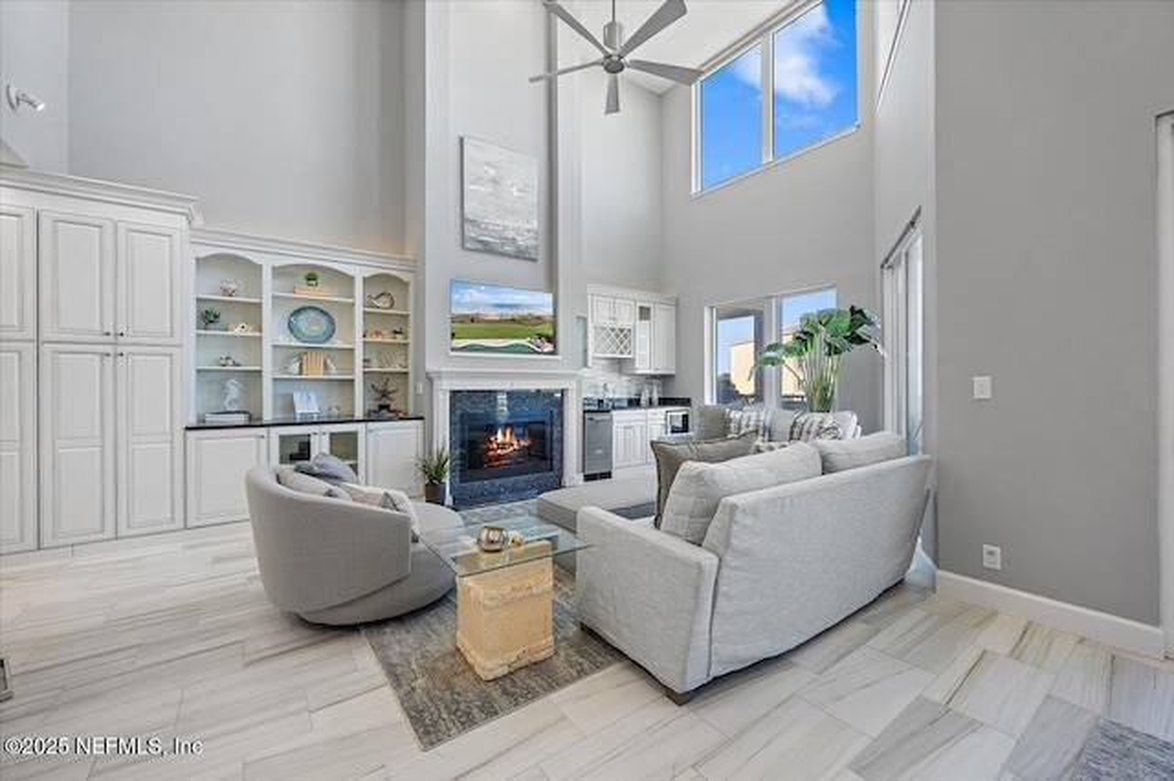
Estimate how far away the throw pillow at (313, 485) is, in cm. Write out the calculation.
Edges: (277, 469), (350, 499)
Physical size ≈ 41.5 cm
Apparent size = √((350 - 277)² + (499 - 469)²) = 79 px
Focal length ≈ 480 px
Depth = focal length × physical size / apparent size = 480 × 41.5 / 79 = 252.2 cm
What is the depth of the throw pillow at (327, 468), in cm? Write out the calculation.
Edges: (295, 464), (359, 483)
Physical size ≈ 39.3 cm
Apparent size = √((359 - 295)² + (483 - 464)²) = 67 px
Depth = focal length × physical size / apparent size = 480 × 39.3 / 67 = 281.6 cm
